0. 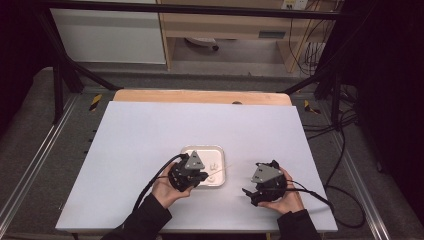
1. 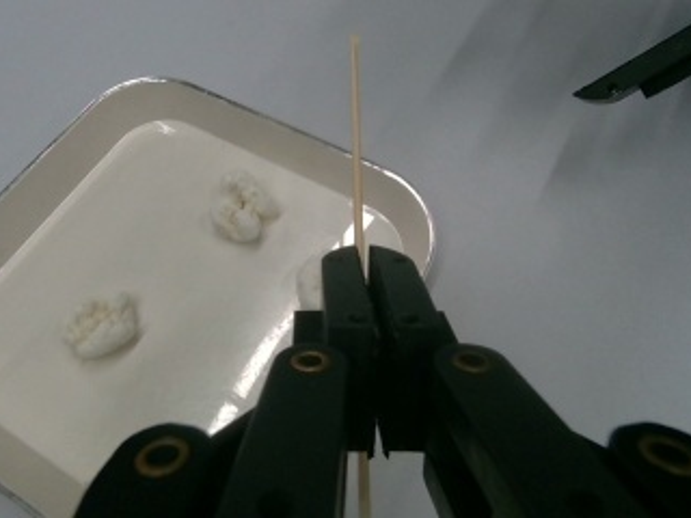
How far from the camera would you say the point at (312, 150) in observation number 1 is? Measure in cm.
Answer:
18.3 centimeters
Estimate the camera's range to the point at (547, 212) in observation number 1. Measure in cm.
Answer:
19.3 centimeters
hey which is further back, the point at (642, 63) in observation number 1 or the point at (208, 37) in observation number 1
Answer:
the point at (208, 37) in observation number 1
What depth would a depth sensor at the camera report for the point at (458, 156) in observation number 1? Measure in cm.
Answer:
20.4 centimeters
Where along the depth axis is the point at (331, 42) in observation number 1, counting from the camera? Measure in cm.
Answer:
23.2 centimeters
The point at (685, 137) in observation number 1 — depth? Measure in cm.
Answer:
21.2 centimeters
